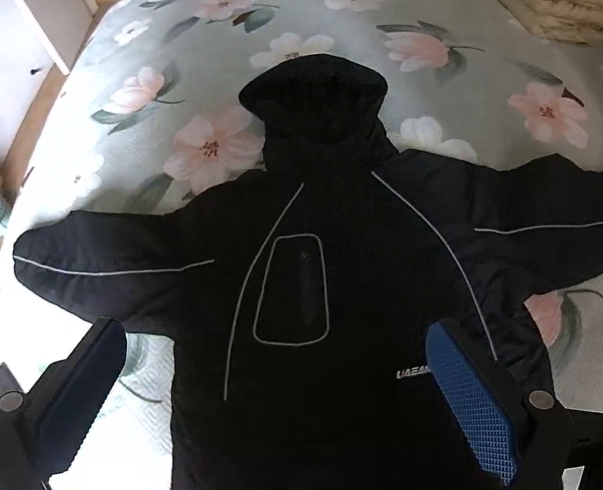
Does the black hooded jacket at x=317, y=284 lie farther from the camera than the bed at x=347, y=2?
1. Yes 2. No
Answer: 2.
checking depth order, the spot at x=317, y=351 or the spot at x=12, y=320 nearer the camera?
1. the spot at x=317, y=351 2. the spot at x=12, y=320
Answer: 1.
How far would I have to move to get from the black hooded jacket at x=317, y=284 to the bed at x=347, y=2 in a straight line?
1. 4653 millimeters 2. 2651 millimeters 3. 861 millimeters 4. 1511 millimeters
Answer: 3.
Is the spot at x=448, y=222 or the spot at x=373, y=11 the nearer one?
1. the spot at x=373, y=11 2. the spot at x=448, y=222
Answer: 2.
